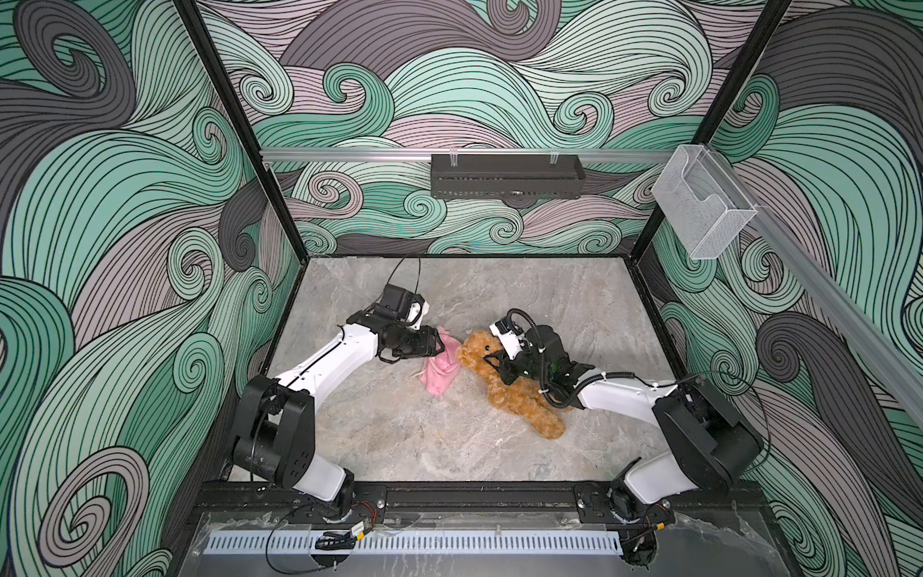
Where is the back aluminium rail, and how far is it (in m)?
(549, 155), 0.952 m
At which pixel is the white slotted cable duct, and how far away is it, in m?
(218, 544), 0.708 m
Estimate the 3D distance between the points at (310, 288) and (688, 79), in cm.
119.0
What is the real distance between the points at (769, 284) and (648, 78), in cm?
54.6
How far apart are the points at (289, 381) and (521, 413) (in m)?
0.54
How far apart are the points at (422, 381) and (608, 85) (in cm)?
87.4
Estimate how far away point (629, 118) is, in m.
0.91
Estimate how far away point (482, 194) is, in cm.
105.9
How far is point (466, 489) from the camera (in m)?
0.78
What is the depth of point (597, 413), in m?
0.88
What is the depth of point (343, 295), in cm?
112.3
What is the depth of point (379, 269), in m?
1.20
